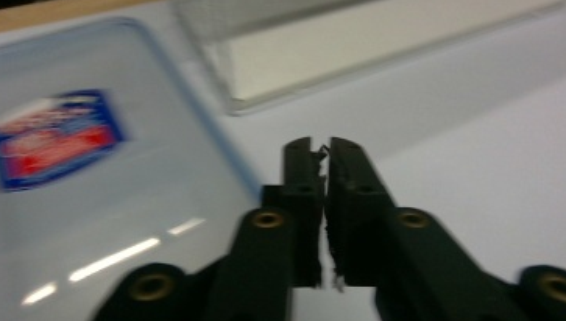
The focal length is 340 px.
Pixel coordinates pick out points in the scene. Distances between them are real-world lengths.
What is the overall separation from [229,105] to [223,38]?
0.076 metres

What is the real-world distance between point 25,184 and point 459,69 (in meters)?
0.339

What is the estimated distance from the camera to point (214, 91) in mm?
268

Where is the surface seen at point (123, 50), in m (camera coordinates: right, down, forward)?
(-0.143, -0.099, 0.302)

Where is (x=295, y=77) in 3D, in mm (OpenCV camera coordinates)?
(10, -65, 260)

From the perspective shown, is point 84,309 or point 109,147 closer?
point 84,309

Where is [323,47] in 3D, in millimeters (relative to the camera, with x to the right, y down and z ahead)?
(34, -96, 284)

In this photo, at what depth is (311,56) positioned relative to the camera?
0.276m

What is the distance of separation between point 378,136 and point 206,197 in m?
0.126

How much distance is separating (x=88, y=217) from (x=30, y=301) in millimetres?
48

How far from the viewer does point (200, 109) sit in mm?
255

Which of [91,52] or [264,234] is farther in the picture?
[91,52]

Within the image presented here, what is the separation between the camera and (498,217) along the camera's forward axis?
0.203 metres

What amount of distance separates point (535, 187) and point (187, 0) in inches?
12.97

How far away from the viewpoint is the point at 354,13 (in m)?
0.319

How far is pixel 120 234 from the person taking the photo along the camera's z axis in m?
0.191

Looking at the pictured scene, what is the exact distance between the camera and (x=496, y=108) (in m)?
0.263

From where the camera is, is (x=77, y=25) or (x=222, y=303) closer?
(x=222, y=303)

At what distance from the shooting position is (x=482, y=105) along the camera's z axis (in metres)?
0.265

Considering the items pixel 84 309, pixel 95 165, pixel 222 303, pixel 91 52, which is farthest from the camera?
pixel 91 52

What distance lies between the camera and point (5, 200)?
20.4cm

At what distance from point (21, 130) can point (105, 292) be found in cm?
14.8

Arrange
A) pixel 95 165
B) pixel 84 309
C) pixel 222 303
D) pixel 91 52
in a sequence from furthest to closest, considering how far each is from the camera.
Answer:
pixel 91 52, pixel 95 165, pixel 84 309, pixel 222 303
